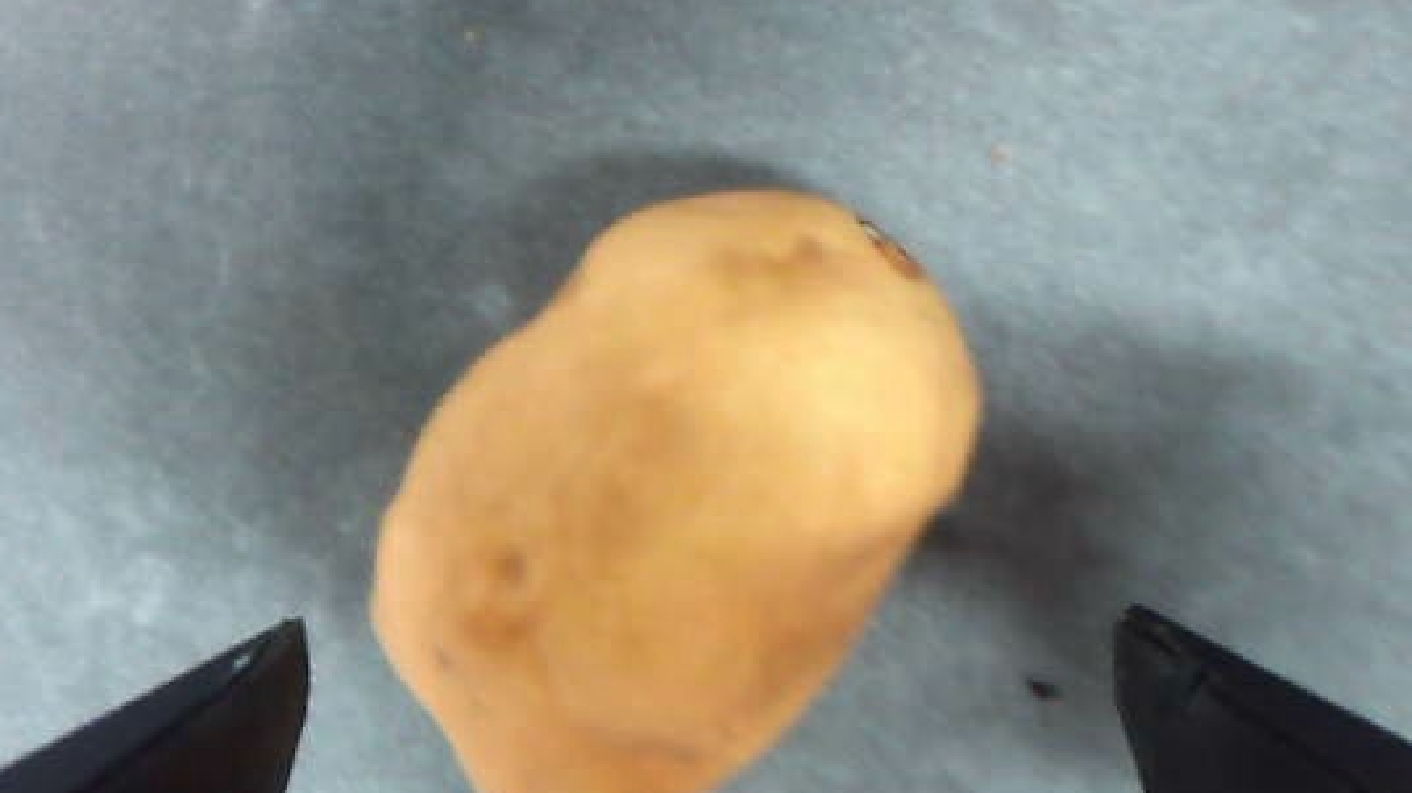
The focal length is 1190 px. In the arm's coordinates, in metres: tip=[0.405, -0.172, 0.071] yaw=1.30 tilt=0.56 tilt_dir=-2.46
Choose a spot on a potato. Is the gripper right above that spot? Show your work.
Potato: at (675, 504)
Going straight down, the gripper lands at: (745, 639)
Gap right in the image ~ -0.006 m
Gap up in the image ~ 0.016 m
Image right, in the arm's axes = (cos(yaw), sin(yaw)) = (cos(1.30), sin(1.30)) = (0.267, 0.964)
Image up, in the arm's axes = (-sin(yaw), cos(yaw)) = (-0.964, 0.267)
Move = gap right * image right + gap up * image up = -0.006 * (0.267, 0.964) + 0.016 * (-0.964, 0.267) = (-0.017, -0.002) m
Goal = tip + move = (0.405, -0.172) + (-0.017, -0.002) = (0.388, -0.174) m
Distance to move = sqrt((-0.017)**2 + (-0.002)**2) = 0.017 m
Lined up (within 0.02 m)? 0.017 < 0.02, so yes
